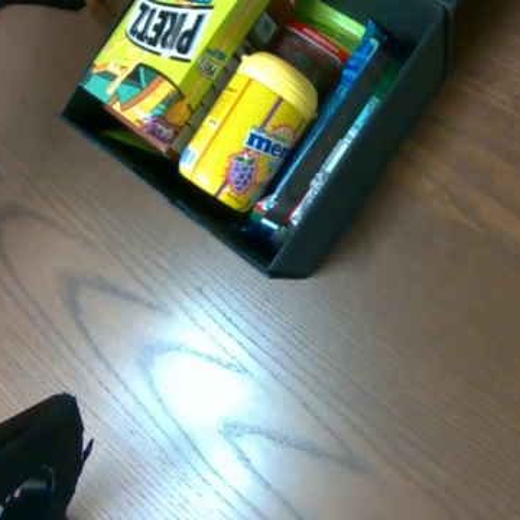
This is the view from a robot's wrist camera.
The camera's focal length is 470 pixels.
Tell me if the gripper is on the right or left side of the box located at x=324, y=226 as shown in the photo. Left.
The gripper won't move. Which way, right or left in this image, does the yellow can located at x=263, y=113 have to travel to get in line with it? Right.
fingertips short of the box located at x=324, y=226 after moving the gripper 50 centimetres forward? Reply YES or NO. NO.
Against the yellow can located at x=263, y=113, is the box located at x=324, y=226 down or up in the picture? Down.
